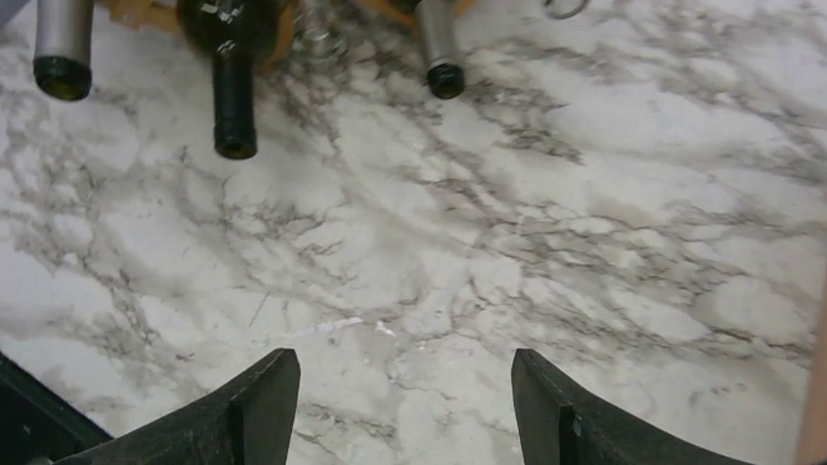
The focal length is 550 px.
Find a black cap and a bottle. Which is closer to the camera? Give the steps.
Black cap: at (59, 73), depth ≈ 30.8 cm
Bottle: at (229, 16), depth ≈ 39.0 cm
Comparison: 30.8 < 39.0
Closer: black cap
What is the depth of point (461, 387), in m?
0.399
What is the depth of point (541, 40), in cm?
48.2
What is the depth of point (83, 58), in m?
0.316
